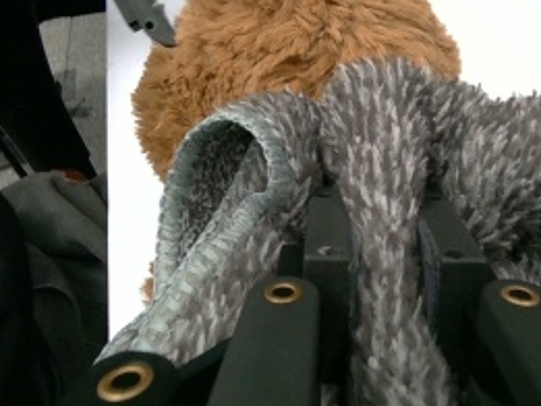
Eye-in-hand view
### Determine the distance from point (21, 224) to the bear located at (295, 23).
29.9 centimeters.

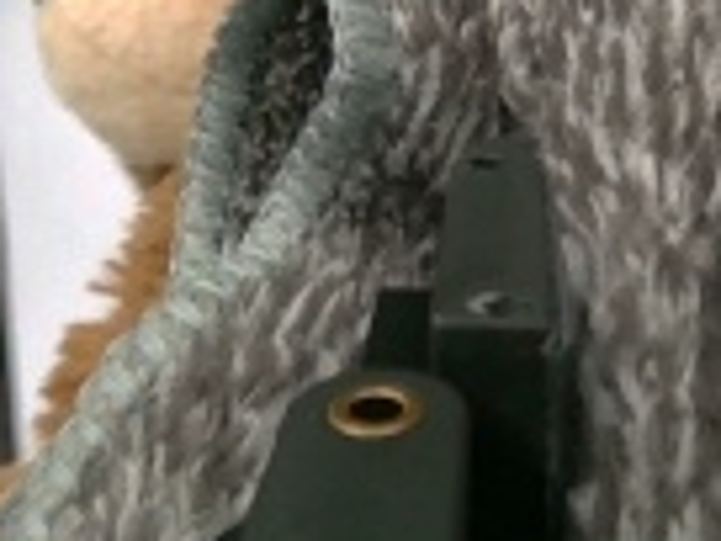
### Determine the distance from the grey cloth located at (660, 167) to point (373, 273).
2.7 centimeters.

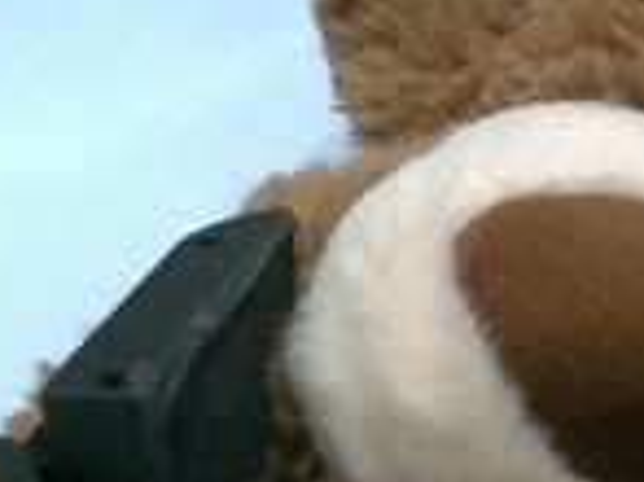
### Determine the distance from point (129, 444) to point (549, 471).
3.5 centimeters.

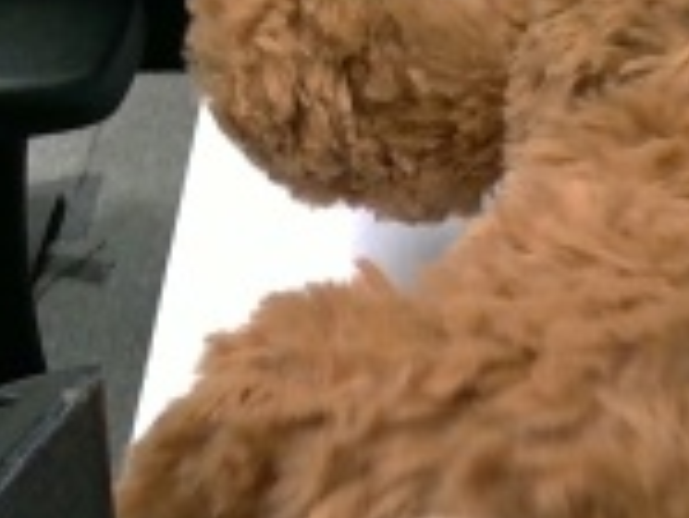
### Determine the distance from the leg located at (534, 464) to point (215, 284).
17.6 centimeters.

